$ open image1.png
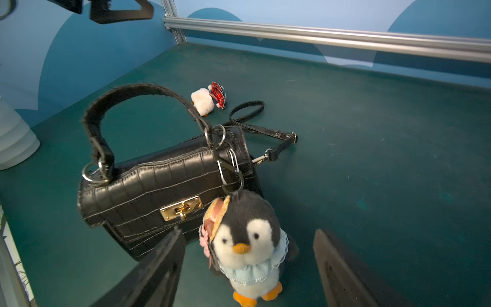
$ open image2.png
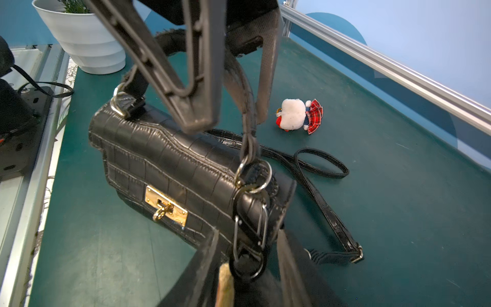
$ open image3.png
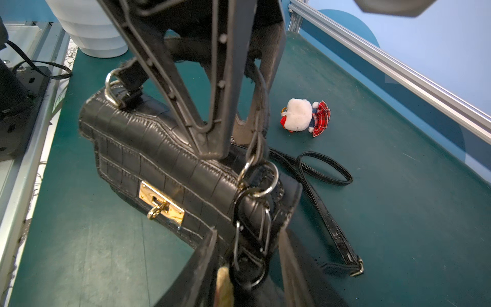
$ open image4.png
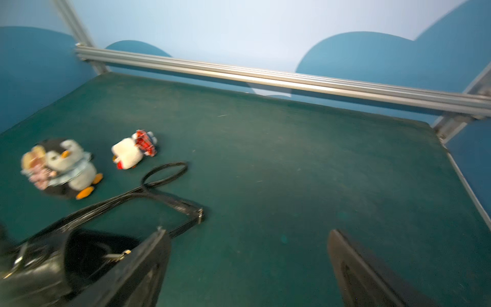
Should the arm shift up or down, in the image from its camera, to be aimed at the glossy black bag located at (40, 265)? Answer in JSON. {"result": "down"}
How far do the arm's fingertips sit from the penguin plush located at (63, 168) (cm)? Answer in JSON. {"result_cm": 40.0}
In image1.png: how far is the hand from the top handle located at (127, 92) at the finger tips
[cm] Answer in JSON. {"result_cm": 16.5}
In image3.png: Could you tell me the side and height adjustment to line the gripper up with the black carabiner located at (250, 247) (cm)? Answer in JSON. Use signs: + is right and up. {"right_cm": 0.3, "up_cm": -1.5}
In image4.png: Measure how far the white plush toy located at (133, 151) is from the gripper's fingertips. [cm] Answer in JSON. {"result_cm": 39.2}
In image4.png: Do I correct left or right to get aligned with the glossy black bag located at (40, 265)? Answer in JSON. {"result": "left"}
